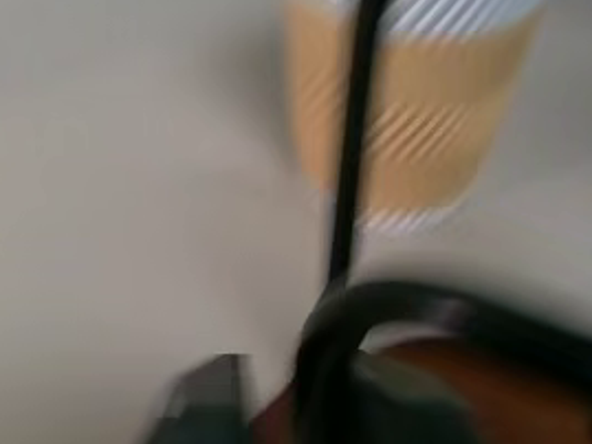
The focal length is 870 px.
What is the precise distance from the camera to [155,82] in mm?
294

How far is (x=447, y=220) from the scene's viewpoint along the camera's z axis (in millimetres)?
260

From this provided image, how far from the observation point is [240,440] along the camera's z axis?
75mm

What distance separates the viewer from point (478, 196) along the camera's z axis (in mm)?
267

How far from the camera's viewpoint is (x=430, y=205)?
0.849ft

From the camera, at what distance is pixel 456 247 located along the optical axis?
25.3cm

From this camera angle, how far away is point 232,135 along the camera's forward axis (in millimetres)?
277

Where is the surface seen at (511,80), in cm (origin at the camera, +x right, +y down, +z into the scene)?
(5.6, -3.7, 24.0)

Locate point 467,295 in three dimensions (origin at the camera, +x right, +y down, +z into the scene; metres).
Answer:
(0.013, 0.006, 0.069)

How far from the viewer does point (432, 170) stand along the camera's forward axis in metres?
0.248

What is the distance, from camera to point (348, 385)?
0.087 m
